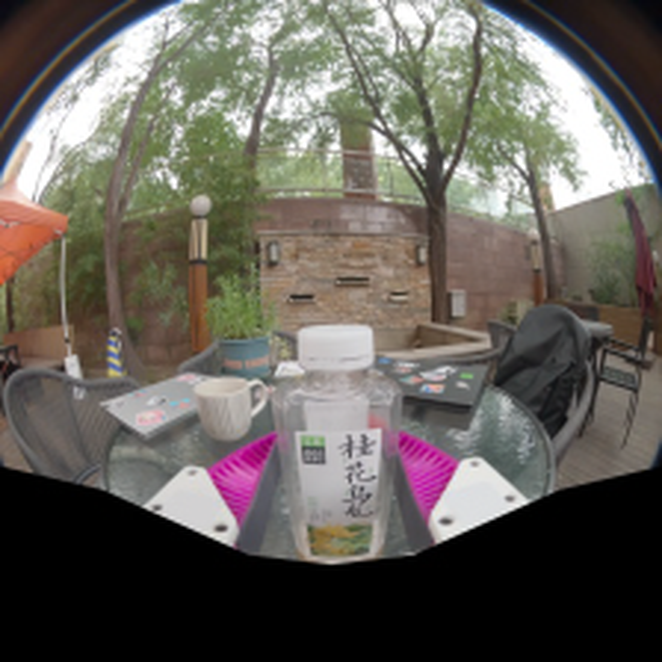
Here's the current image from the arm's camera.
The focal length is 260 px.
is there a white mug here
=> Yes
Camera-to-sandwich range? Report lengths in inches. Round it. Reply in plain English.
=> The camera can't see the sandwich from here.
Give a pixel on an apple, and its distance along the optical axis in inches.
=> I don't see the apple anywhere in the frame.
